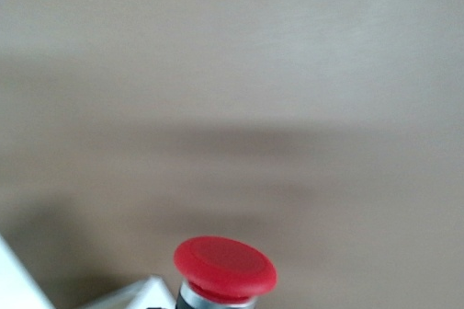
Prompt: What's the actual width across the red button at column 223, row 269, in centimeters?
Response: Best guess: 4 centimeters.

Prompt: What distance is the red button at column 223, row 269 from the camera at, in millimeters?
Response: Approximately 121 millimeters.

